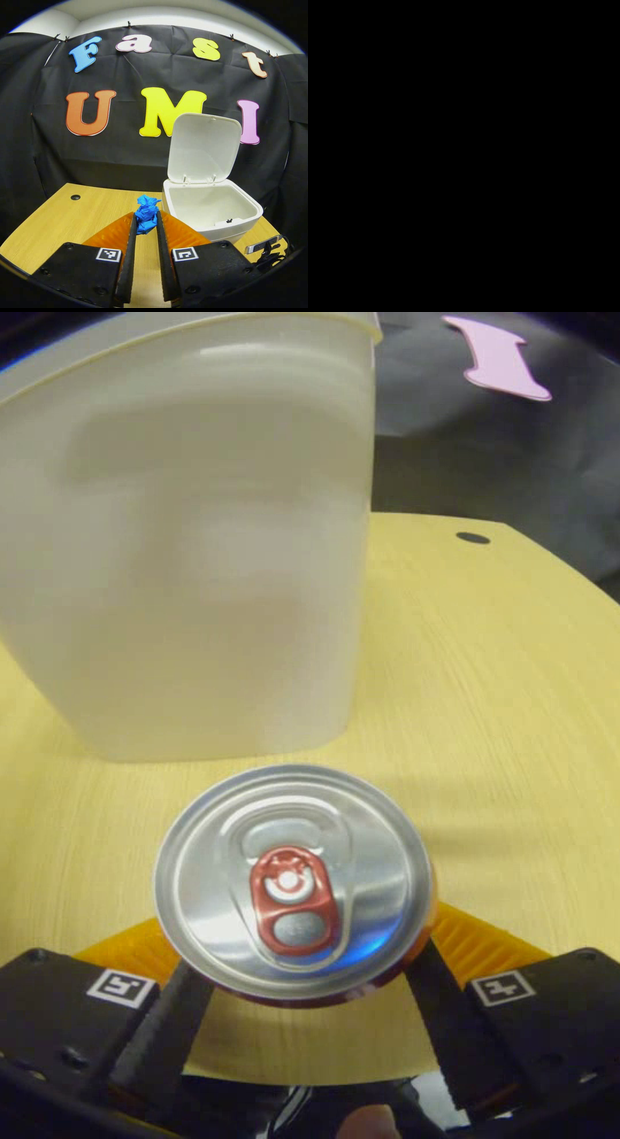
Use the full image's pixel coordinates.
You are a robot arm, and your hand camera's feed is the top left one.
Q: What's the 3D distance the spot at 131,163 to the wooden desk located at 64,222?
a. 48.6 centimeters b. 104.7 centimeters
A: a.
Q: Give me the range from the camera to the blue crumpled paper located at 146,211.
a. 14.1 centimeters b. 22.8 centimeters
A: a.
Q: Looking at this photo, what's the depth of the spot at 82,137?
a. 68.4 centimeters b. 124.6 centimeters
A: a.
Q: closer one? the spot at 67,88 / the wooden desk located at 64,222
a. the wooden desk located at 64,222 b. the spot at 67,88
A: a.
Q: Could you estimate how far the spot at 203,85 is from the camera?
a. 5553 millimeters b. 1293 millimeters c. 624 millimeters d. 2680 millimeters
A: c.
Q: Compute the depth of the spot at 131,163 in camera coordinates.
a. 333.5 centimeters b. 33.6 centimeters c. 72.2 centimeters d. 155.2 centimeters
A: c.
